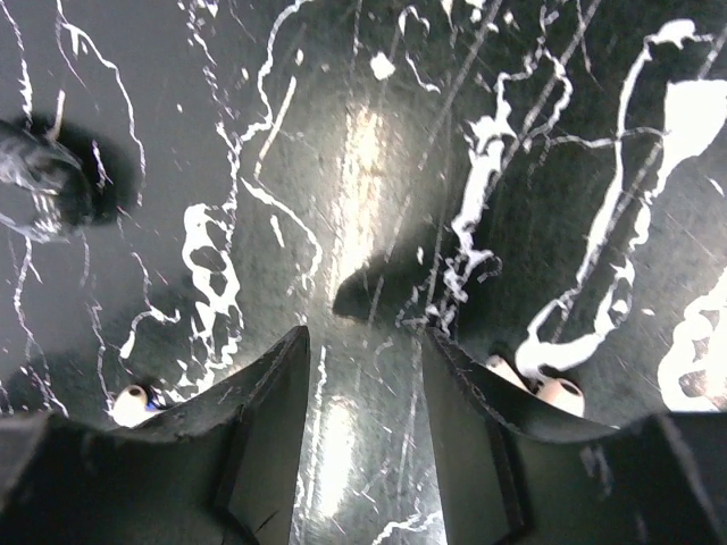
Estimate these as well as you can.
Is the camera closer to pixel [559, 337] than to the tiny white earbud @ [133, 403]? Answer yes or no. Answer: Yes.
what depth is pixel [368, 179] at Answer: 14.0 cm.
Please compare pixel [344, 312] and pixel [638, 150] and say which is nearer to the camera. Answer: Pixel [638, 150].
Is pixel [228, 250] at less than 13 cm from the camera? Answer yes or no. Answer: No.
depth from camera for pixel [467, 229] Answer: 13.5 cm.
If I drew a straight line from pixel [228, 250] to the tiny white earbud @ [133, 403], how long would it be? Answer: 10.0 cm.
